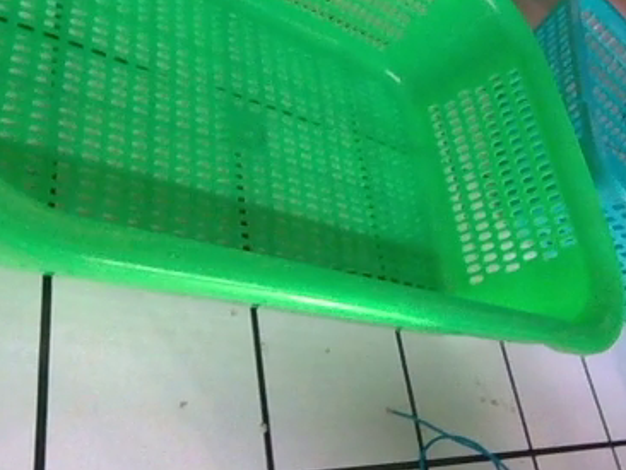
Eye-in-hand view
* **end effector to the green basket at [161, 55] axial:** 0.272 metres.
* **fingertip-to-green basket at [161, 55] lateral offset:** Left 0.080 metres.
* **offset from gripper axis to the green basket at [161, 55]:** Left 0.080 metres; down 0.040 metres.
